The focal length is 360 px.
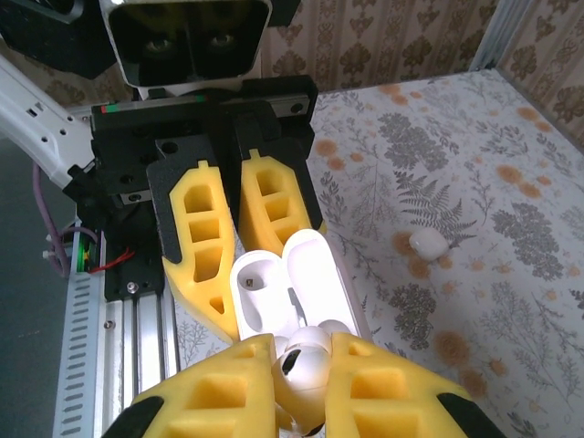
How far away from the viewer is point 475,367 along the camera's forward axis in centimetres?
40.7

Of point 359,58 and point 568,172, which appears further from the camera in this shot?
point 359,58

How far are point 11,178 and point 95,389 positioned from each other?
38.4 centimetres

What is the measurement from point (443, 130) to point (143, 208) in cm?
52.0

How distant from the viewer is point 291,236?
0.124 metres

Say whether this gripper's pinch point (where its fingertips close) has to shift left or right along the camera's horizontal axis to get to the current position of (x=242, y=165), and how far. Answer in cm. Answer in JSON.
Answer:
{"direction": "left", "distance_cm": 2.2}

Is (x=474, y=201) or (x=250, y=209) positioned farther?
(x=474, y=201)

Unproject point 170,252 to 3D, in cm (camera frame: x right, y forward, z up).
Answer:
(-4.3, 12.3, -1.2)

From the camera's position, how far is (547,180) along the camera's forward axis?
57.7cm

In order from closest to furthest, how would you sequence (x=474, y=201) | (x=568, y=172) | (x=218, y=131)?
(x=218, y=131), (x=474, y=201), (x=568, y=172)

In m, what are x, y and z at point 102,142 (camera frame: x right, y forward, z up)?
(-0.073, 0.135, 0.029)

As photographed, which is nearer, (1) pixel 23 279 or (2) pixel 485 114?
(1) pixel 23 279

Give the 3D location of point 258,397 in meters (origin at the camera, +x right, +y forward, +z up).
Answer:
(-0.006, 0.063, -0.032)

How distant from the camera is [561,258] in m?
0.491

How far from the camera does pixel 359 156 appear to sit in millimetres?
600

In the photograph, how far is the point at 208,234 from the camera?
13.5cm

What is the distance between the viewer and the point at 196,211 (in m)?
0.137

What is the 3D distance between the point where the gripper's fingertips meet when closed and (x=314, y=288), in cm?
2.8

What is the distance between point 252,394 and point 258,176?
0.298 feet

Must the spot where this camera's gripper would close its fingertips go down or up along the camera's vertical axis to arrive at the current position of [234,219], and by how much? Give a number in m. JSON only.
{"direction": "up", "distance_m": 0.035}

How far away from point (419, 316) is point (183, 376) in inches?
16.55

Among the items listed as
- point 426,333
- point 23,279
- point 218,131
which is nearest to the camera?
point 218,131

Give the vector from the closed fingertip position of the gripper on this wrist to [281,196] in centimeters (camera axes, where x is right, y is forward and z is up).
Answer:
(-0.6, 4.5, 4.4)

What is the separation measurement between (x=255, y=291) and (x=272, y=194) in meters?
0.037

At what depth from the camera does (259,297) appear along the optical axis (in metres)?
0.129

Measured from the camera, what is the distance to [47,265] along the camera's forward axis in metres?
0.474

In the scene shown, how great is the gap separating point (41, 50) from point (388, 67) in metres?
0.706
